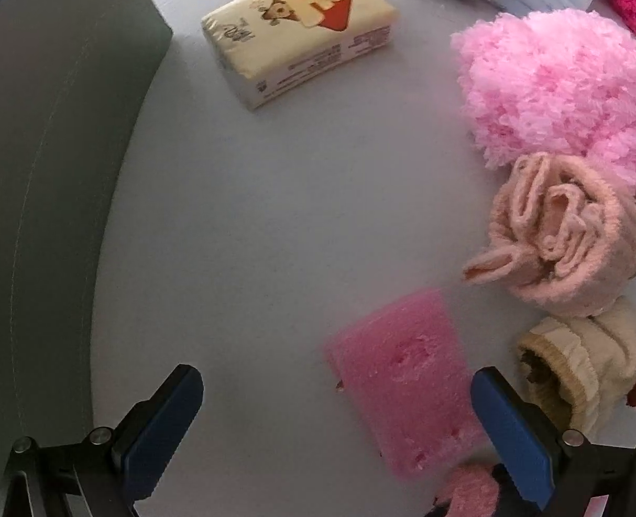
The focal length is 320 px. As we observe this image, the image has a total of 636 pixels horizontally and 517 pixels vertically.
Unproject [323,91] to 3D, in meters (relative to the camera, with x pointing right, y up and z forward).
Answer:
(0.002, 0.072, 0.126)

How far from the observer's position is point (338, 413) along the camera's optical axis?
12.3 centimetres

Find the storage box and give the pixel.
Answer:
[18,209]

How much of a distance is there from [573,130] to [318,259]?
116 millimetres

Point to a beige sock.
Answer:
(588,366)

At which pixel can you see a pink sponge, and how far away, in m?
(402, 388), 0.118 m

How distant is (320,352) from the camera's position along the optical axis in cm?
12.4

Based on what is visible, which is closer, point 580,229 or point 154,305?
point 580,229

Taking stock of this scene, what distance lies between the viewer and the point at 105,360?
0.414ft

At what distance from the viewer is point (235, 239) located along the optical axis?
12.6 cm

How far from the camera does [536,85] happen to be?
0.297 ft

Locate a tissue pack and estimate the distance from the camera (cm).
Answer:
[300,32], 10.7 cm

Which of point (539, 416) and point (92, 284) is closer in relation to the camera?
point (539, 416)

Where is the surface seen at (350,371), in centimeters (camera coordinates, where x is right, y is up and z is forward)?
(1.3, -4.4, 12.0)

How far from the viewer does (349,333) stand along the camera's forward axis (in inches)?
4.84

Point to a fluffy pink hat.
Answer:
[578,94]

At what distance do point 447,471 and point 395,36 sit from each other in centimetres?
21.2

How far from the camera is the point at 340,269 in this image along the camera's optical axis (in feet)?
0.409

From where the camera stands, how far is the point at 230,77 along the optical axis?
120 millimetres

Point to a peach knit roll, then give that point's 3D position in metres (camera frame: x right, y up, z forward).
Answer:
(562, 242), at (0.077, 0.006, 0.081)

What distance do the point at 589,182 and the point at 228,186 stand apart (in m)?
0.134

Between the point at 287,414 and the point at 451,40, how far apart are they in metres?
0.191

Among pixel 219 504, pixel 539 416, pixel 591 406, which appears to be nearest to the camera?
pixel 539 416
